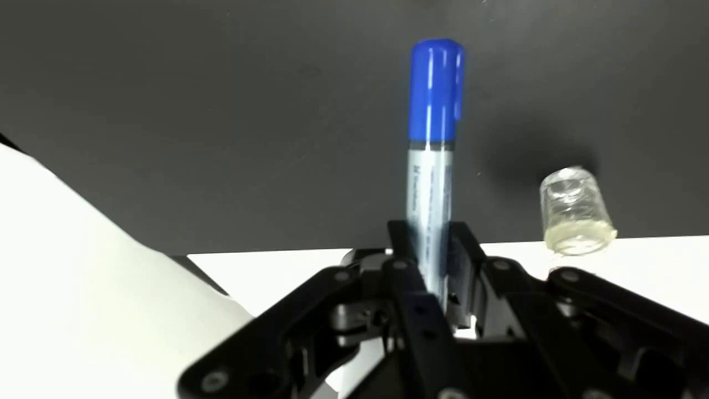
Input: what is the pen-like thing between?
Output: the gripper's black fingers
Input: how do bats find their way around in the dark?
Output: most bats use echolocation, making high-pitched calls and listening for the echoes.
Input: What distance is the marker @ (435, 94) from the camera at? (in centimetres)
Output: 14.7 centimetres
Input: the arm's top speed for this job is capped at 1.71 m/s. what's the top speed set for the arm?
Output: the arm's top speed is set at 1.71 m/s.
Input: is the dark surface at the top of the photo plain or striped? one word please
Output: plain
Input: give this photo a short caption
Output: robot gripper holding a marker
